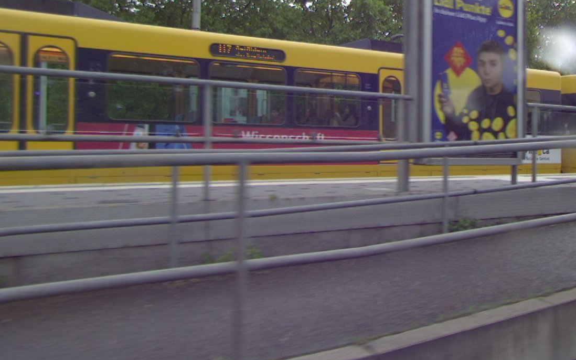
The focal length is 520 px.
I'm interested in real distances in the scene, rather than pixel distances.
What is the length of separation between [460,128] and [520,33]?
1.29 metres

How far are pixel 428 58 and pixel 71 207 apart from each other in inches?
128

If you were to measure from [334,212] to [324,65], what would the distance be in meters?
6.69

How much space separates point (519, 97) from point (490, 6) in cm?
99

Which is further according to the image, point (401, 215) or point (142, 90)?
point (142, 90)

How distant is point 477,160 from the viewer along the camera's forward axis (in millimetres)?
4923

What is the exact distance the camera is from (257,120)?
11928 mm

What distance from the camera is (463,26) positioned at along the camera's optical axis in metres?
4.95

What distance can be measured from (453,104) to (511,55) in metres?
0.99

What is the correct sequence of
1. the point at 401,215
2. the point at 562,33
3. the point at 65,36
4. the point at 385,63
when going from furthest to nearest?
the point at 562,33, the point at 385,63, the point at 65,36, the point at 401,215

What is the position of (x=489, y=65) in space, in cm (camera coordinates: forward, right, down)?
(508, 209, -114)

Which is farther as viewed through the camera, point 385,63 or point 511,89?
point 385,63

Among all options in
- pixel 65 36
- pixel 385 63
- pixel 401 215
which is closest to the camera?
pixel 401 215

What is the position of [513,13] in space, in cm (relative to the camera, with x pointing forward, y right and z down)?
(514, 240, -170)

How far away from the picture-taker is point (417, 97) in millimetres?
4836

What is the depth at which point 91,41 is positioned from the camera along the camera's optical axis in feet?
29.6

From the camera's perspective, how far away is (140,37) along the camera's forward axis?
365 inches

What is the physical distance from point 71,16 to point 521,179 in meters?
7.46

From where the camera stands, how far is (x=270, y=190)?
4.23 metres

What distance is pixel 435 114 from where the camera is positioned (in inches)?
192

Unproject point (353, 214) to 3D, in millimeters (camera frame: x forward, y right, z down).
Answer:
(4492, 574, 286)

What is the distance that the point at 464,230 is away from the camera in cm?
492

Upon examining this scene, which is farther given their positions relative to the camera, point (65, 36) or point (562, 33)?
point (562, 33)
